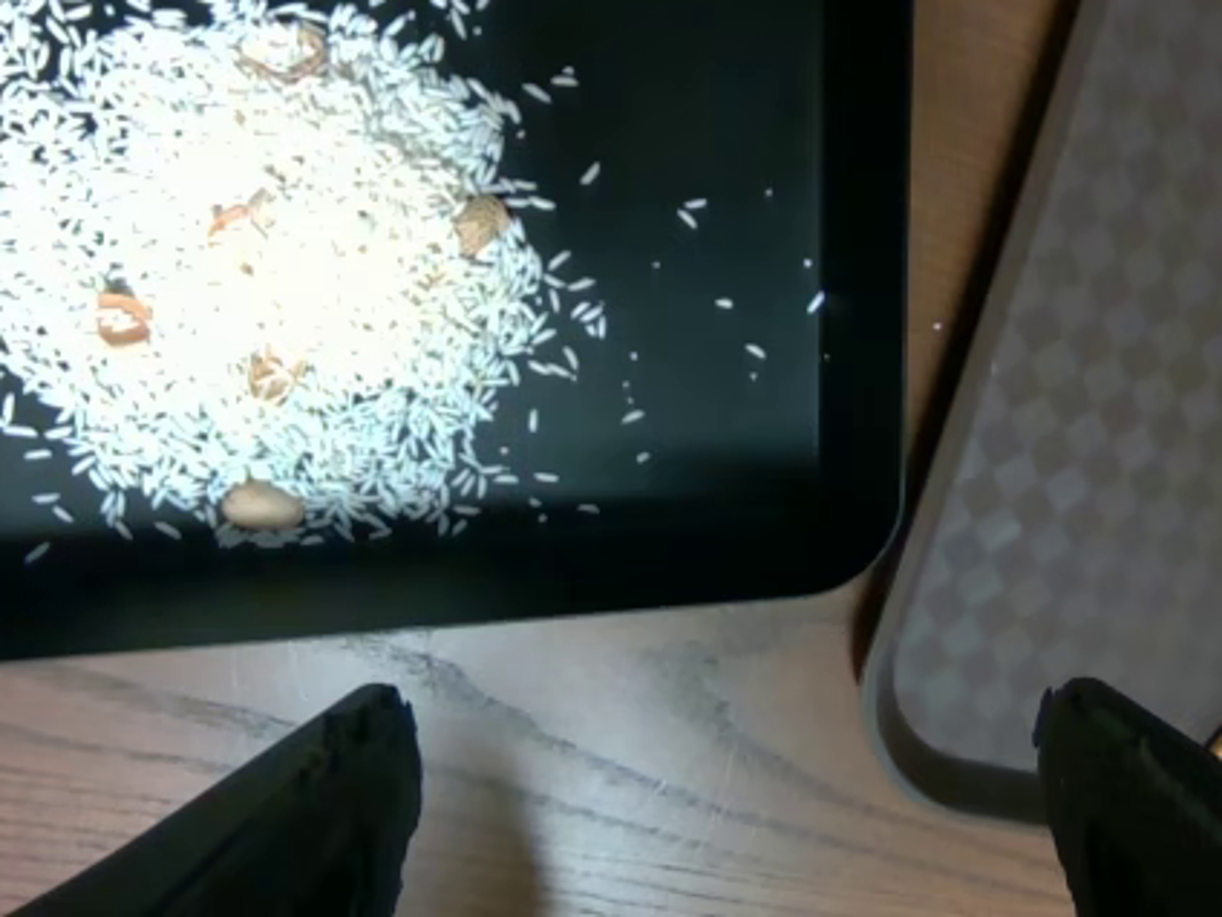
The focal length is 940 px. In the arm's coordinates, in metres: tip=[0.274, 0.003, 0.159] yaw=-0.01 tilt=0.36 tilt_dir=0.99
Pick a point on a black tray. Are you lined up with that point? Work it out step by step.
Black tray: pixel (730, 33)
Going straight down, the gripper lands at: (597, 431)
Gap right in the picture ≈ 0.036 m
Gap up in the picture ≈ 0.105 m
Picture right, in the arm's axes = (cos(yaw), sin(yaw)) = (cos(-0.01), sin(-0.01)) = (1.000, -0.010)
Picture up, in the arm's axes = (-sin(yaw), cos(yaw)) = (0.010, 1.000)
Move = gap right * picture right + gap up * picture up = 0.036 * (1.000, -0.010) + 0.105 * (0.010, 1.000) = (0.037, 0.105) m
Goal = tip + move = (0.274, 0.003) + (0.037, 0.105) = (0.311, 0.108) m
Length of the move = sqrt(0.037^2 + 0.105^2) = 0.111 m
Lined up (within 0.02 m)? 0.111 >= 0.02, so no
